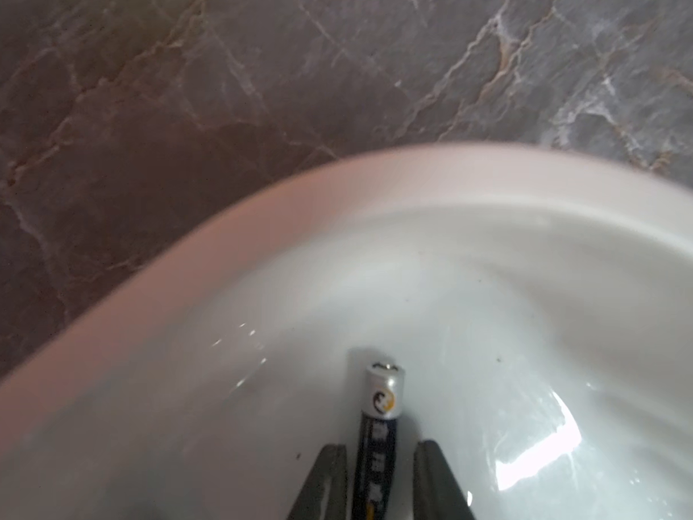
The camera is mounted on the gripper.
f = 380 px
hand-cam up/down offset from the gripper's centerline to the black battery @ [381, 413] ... up: 9 mm
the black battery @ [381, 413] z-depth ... 97 mm
